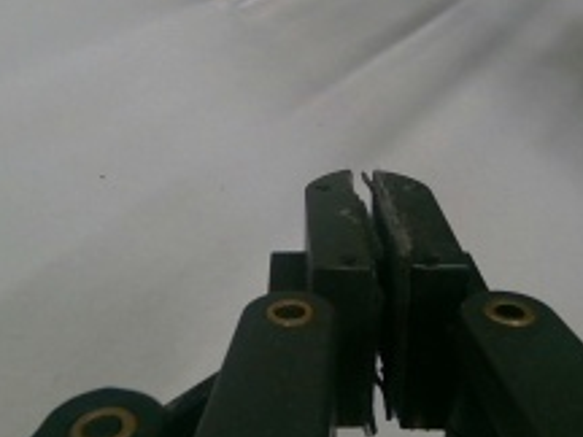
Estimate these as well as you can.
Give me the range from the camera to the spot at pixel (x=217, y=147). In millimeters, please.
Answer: The camera is 205 millimeters from the spot at pixel (x=217, y=147).
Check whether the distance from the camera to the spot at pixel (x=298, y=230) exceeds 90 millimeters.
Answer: Yes
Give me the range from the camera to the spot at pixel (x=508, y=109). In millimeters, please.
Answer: Looks like 272 millimeters.
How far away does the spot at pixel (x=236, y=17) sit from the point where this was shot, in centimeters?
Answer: 24.9 centimeters.
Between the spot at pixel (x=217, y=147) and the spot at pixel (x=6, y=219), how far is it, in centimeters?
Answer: Approximately 7.2 centimeters.
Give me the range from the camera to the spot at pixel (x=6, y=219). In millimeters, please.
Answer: The camera is 166 millimeters from the spot at pixel (x=6, y=219).
